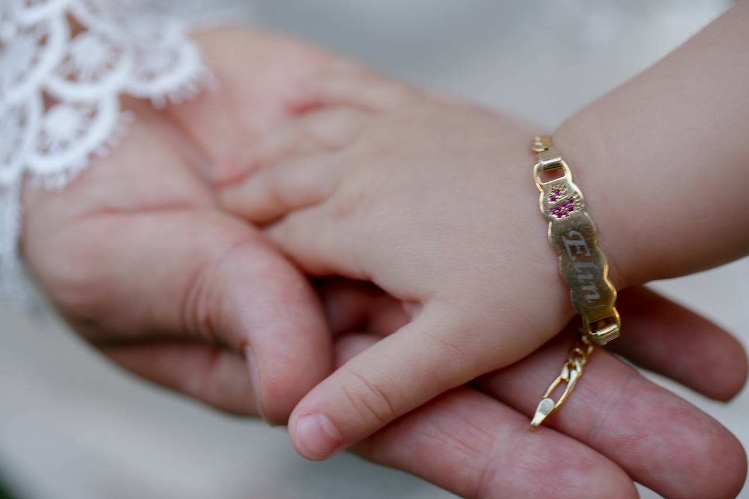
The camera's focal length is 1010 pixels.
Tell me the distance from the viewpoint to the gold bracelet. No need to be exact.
about 18 centimeters
